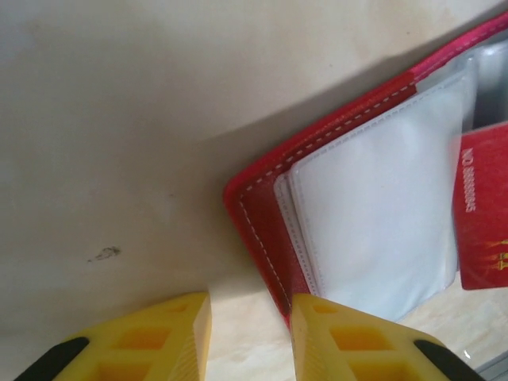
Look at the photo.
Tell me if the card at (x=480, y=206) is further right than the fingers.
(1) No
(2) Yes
2
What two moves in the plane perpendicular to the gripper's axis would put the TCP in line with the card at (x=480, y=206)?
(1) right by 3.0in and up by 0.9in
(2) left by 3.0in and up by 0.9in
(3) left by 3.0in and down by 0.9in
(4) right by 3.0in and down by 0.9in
1
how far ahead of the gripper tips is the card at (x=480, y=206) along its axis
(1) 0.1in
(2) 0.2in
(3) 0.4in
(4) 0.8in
4
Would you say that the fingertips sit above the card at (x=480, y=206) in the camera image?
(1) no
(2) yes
1
